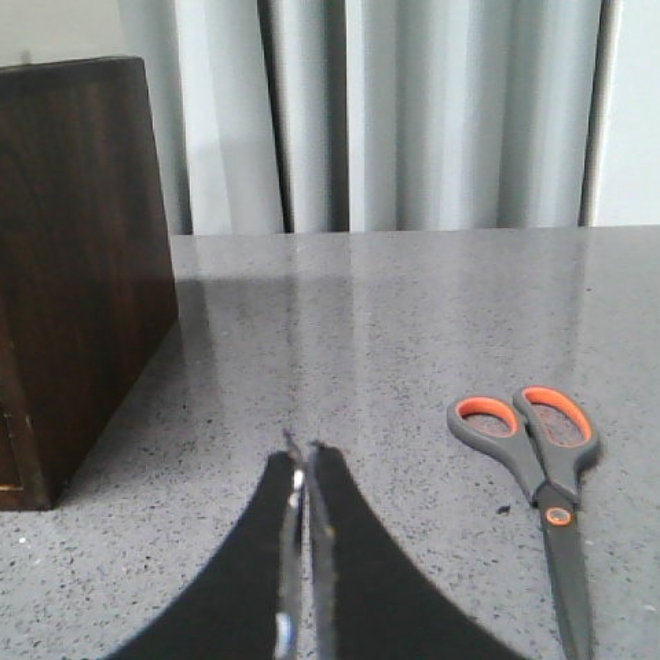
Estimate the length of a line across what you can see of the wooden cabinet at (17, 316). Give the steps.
Physical span ~ 21.2 cm
Endpoints: (17, 66), (17, 509)
Apparent span = 509 - 66 = 443 px
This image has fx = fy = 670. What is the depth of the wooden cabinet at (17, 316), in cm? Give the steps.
Distance = focal length * physical span / apparent span = 670 * 21.2 / 443 = 32.1 cm
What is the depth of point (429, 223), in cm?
77.6
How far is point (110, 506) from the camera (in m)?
0.34
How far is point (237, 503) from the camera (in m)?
0.34
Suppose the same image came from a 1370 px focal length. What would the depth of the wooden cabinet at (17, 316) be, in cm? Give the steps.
Distance = focal length * physical span / apparent span = 1370 * 21.2 / 443 = 65.6 cm
